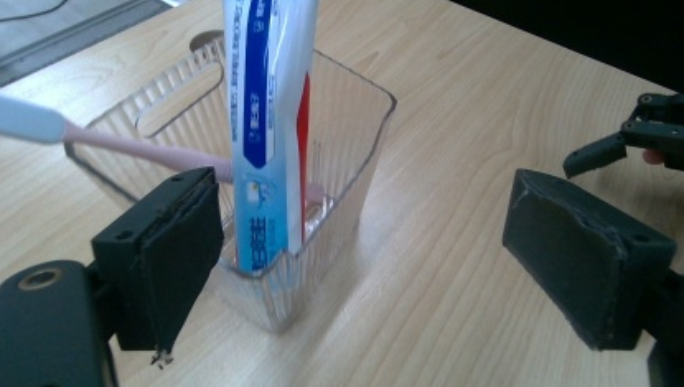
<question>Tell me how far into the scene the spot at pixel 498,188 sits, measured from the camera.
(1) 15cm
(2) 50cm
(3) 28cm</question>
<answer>(3)</answer>
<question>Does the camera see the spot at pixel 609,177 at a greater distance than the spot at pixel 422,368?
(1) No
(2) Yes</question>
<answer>(2)</answer>
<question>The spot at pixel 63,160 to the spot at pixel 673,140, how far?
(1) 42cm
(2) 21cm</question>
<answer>(1)</answer>
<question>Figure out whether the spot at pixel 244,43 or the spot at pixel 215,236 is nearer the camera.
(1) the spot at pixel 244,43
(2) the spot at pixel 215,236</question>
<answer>(2)</answer>
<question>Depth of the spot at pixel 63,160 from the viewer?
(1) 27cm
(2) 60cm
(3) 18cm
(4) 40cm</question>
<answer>(1)</answer>
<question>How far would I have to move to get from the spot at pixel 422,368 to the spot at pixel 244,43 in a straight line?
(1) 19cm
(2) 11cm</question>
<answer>(1)</answer>
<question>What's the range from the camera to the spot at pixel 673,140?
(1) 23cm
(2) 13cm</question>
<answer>(1)</answer>
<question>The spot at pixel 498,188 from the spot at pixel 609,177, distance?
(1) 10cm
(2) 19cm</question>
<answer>(1)</answer>
